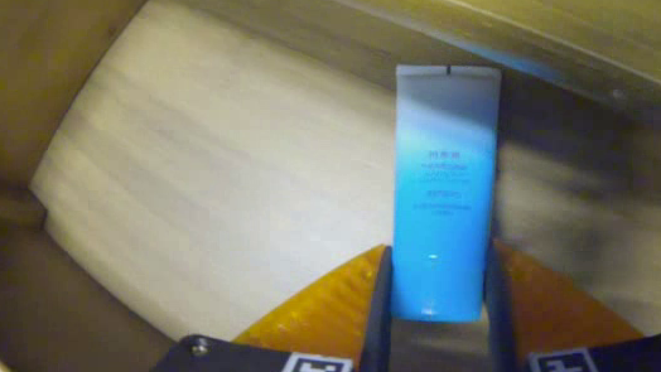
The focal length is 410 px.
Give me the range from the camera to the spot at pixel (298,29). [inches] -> ~8 inches
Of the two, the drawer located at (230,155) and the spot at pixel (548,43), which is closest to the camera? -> The spot at pixel (548,43)
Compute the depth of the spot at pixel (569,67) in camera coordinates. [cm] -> ~6 centimetres
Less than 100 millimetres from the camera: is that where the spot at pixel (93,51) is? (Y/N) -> N
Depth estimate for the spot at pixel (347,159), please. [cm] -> ~18 centimetres
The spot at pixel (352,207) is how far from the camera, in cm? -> ~18 centimetres
